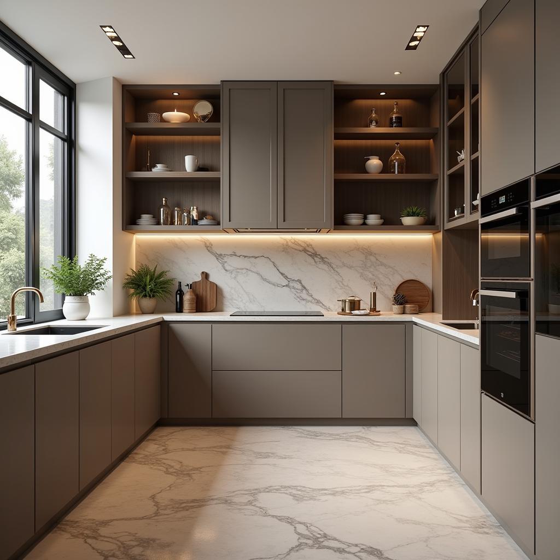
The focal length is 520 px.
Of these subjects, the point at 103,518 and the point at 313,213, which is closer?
the point at 103,518

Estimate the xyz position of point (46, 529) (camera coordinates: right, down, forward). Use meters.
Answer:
(-1.01, 1.08, 2.26)

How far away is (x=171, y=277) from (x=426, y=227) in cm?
217

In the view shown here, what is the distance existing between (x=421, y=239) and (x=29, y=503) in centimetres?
353

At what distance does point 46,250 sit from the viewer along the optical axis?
3.68 m

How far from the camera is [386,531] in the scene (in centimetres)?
228

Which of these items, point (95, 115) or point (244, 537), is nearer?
point (244, 537)

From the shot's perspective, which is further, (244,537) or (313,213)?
(313,213)

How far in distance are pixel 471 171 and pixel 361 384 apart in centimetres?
170

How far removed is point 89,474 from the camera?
261cm

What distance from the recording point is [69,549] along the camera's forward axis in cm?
212

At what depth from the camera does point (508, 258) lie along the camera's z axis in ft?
7.30

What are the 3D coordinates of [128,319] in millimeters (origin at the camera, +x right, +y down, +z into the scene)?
(-1064, 278, 3670)

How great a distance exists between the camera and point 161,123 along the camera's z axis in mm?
4133

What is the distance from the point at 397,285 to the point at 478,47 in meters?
2.01

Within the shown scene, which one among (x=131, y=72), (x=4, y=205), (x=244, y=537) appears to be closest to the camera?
(x=244, y=537)

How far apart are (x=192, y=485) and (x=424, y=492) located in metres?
1.22

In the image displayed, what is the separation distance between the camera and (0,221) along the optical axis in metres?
3.05

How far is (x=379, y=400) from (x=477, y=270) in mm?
1242

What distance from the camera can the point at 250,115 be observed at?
4.07m

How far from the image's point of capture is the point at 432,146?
435cm

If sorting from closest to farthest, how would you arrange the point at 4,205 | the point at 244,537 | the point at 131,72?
the point at 244,537 → the point at 4,205 → the point at 131,72

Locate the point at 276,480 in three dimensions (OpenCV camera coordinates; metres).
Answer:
(-0.02, 1.10, 2.87)
